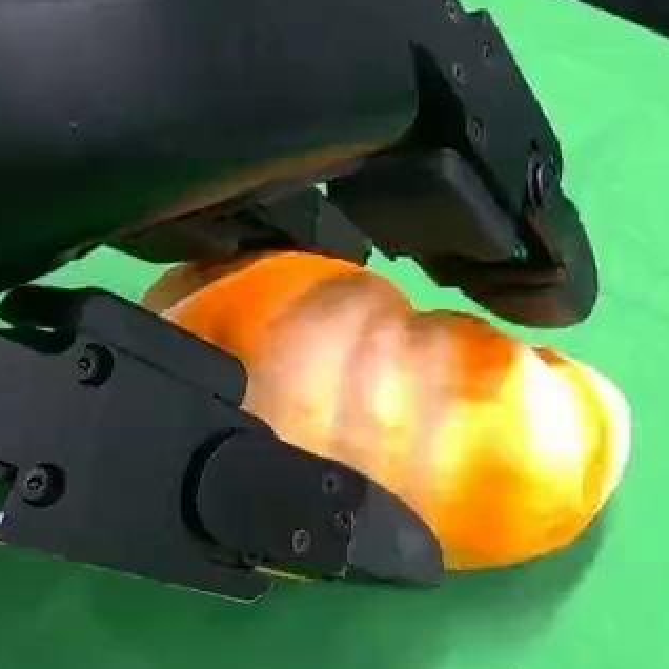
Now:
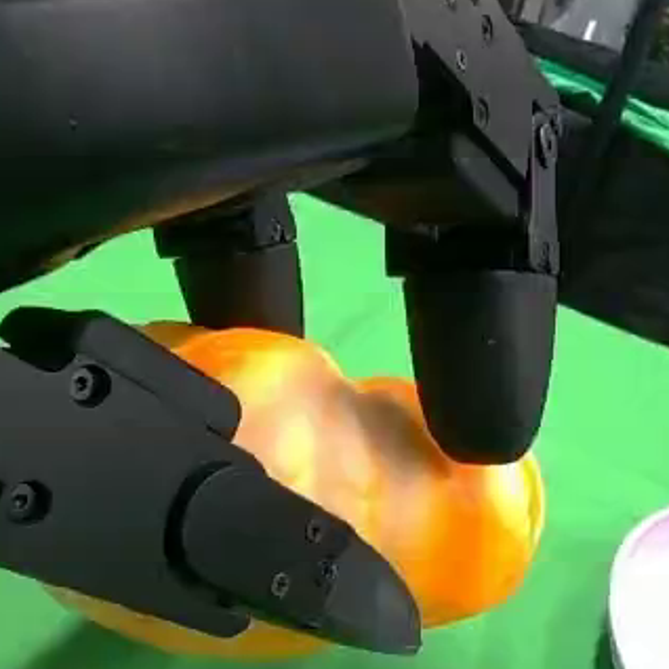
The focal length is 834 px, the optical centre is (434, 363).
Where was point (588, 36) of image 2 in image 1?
out of view
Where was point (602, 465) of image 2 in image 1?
out of view
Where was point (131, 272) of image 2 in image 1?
hidden
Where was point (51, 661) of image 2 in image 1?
hidden
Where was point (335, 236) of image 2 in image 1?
[567, 30]
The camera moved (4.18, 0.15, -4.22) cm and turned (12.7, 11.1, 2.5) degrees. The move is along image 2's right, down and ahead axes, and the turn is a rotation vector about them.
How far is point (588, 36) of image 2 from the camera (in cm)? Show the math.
Match in image 1: out of view, so can't triangulate
Depth ≈ 148.8 cm
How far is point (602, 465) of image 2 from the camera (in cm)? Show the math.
Match in image 1: out of view, so can't triangulate
Depth ≈ 37.7 cm
